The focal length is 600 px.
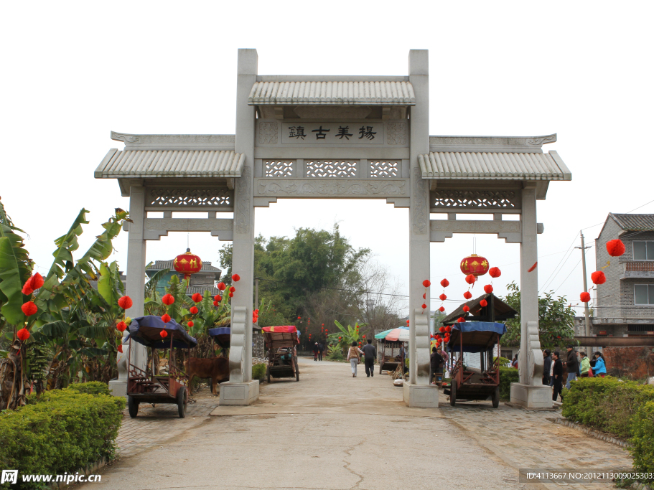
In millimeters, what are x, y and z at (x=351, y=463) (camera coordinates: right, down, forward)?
(306, 2745, 7526)

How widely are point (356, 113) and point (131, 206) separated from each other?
225 inches

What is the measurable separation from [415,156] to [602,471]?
8340 millimetres

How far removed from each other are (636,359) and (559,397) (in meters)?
11.7

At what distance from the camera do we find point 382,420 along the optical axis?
11355 mm

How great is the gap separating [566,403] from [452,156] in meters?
5.88

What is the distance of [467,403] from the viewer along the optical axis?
1467 centimetres

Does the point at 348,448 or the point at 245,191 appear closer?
the point at 348,448

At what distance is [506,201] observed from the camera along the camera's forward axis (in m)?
14.1

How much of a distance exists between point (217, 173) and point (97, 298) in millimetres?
3755

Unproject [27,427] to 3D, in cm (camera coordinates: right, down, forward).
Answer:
(-279, 170, 552)

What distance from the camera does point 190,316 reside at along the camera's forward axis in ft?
56.9

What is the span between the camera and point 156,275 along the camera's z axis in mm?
18323

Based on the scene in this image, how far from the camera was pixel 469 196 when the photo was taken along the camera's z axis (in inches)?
551

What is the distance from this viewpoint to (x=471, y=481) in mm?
6703

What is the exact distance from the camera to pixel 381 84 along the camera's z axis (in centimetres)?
1421

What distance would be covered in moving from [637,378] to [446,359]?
9922 millimetres

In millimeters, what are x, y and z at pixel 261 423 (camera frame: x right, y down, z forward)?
(-1199, 3277, 10943)

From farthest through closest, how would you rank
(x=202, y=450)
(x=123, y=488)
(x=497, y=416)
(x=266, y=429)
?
(x=497, y=416) > (x=266, y=429) > (x=202, y=450) > (x=123, y=488)

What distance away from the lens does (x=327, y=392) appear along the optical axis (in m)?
17.2

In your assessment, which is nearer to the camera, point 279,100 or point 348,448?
point 348,448

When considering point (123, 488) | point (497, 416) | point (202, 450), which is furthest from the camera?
point (497, 416)

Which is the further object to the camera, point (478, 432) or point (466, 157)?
point (466, 157)
